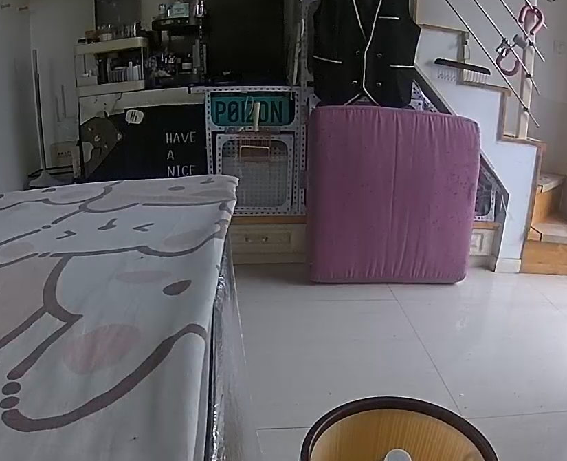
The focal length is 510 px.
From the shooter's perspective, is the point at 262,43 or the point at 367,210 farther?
the point at 262,43

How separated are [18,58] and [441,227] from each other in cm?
221.3

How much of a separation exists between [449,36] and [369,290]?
47.43 inches

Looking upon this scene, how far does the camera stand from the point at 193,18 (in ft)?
7.044

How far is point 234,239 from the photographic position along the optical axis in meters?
2.363

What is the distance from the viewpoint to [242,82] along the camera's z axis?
7.413 feet

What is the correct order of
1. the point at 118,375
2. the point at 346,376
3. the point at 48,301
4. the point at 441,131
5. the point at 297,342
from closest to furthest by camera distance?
1. the point at 118,375
2. the point at 48,301
3. the point at 346,376
4. the point at 297,342
5. the point at 441,131

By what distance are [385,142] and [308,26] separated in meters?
0.591

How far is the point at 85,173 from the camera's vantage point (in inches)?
91.15

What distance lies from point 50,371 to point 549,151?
3020 millimetres

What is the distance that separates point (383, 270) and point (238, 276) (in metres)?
0.637

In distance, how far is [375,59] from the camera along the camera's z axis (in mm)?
2079

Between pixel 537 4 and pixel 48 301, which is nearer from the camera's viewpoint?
pixel 48 301

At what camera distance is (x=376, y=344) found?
1761 mm

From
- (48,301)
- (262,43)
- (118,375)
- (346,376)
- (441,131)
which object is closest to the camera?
(118,375)

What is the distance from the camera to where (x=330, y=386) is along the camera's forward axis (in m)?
1.517

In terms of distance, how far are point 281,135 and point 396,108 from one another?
50.0 cm

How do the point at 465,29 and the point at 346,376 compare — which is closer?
the point at 346,376

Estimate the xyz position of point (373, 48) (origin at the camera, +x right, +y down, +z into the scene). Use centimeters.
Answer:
(37.3, -78.8, 206.7)

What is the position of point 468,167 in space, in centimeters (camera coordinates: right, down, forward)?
(78.6, -30.0, 211.5)

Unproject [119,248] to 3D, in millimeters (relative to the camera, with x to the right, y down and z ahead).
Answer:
(-167, 14, 510)

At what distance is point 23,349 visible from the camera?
31.5 centimetres

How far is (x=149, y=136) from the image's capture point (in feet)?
7.441
